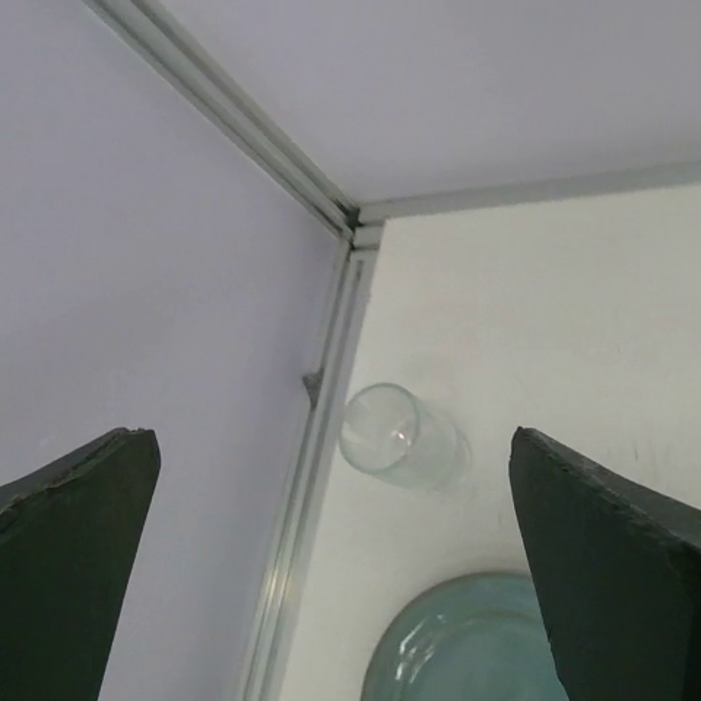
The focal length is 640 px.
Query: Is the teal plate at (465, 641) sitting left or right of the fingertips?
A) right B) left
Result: A
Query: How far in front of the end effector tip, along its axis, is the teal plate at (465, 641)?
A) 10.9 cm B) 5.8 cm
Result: B
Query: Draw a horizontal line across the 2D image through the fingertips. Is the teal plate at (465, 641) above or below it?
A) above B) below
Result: B
